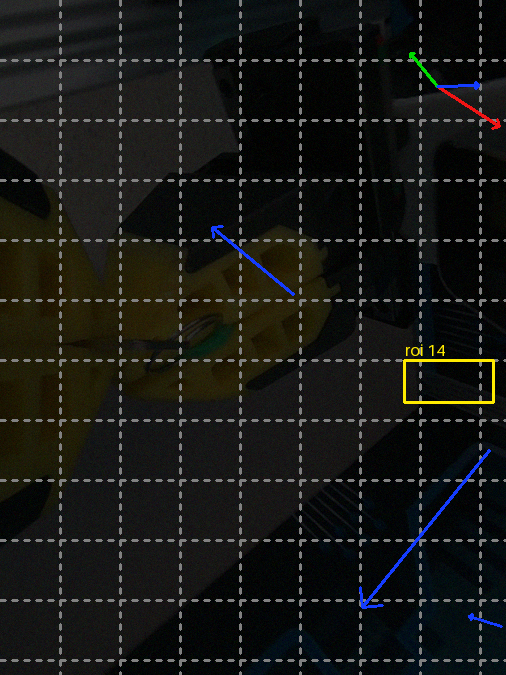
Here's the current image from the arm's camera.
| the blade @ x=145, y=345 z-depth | 0.084 m |
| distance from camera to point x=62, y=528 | 0.503 m |
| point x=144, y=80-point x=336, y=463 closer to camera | point x=144, y=80 |
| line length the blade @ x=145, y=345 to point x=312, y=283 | 0.052 m |
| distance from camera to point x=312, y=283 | 0.114 m |
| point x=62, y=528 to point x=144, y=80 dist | 0.519 m |
